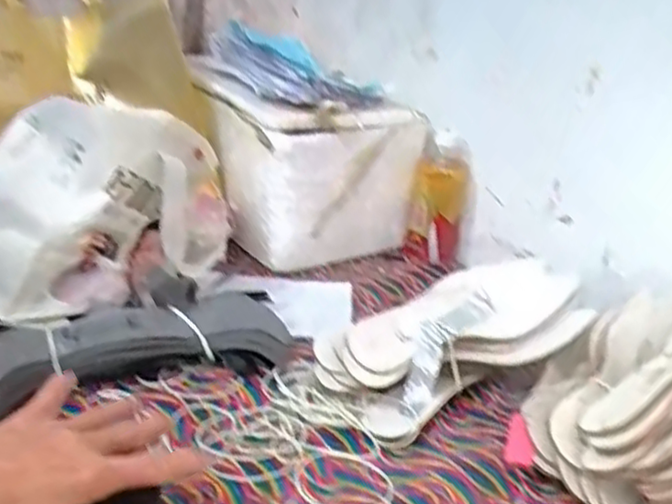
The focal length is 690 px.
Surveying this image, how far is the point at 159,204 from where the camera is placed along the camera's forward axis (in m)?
0.760

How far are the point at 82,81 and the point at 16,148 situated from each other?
280 mm

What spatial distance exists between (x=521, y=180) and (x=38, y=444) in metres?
0.722

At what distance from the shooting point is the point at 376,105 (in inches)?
36.89

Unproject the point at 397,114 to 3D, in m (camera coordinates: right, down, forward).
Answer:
(0.085, -0.191, 0.960)

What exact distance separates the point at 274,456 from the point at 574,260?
48.8cm

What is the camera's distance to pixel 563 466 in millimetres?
583

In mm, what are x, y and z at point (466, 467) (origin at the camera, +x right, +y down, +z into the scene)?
(115, 191, 615)

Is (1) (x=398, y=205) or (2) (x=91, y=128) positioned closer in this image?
(2) (x=91, y=128)

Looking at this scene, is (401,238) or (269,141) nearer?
(269,141)

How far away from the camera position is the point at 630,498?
58.3 centimetres

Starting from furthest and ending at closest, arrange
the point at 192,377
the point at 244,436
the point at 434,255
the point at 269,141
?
1. the point at 434,255
2. the point at 269,141
3. the point at 192,377
4. the point at 244,436

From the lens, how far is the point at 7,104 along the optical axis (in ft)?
4.173

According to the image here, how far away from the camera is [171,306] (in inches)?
28.84

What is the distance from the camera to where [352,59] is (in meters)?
1.166

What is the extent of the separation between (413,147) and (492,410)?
425 millimetres

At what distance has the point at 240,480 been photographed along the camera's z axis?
568 mm

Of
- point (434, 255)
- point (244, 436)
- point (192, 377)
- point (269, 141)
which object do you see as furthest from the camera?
point (434, 255)

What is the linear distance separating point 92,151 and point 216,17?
568mm

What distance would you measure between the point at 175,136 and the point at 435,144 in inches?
15.52

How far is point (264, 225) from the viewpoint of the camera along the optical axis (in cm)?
95.0

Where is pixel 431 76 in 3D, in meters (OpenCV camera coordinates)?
(0.146, -0.269, 1.063)

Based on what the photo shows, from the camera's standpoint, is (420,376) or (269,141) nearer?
(420,376)
